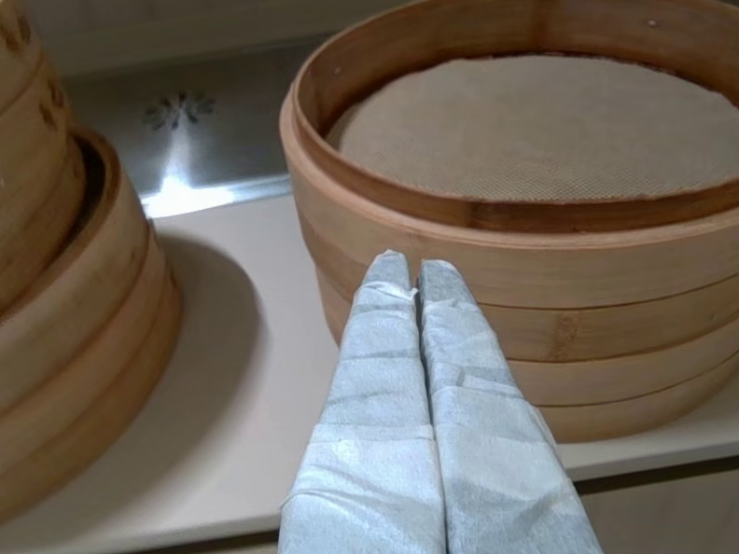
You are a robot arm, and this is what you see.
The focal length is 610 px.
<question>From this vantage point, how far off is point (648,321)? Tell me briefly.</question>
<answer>260 millimetres, roughly.</answer>
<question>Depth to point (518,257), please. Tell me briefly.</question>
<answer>Somewhere near 247 millimetres.</answer>
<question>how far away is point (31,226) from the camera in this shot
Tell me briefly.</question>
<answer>I'd say 284 millimetres.</answer>
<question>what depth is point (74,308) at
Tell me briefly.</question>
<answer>Roughly 296 millimetres.</answer>
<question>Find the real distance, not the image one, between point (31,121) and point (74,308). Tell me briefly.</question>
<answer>They're about 90 millimetres apart.</answer>
